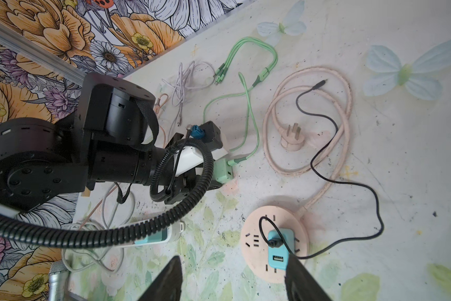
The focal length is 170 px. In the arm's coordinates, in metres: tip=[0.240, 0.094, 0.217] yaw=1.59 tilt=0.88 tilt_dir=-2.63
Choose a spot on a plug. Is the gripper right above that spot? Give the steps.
Plug: pixel (292, 138)
Where the gripper would land: (289, 237)
Error right in the picture ≈ 0.012 m
Error up in the picture ≈ 0.137 m
Picture right, in the arm's axes = (cos(yaw), sin(yaw)) = (cos(1.59), sin(1.59)) = (-0.019, 1.000)
Picture up, in the arm's axes = (-sin(yaw), cos(yaw)) = (-1.000, -0.019)
Move = error right · picture right + error up · picture up = 0.012 · (-0.019, 1.000) + 0.137 · (-1.000, -0.019) = (-0.137, 0.009) m
Goal = tip + move = (0.240, 0.094) + (-0.137, 0.009) = (0.103, 0.103) m
Distance to move = √((-0.137)² + 0.009²) = 0.137 m
Lined up (within 0.02 m)? 0.137 ≥ 0.02, so no
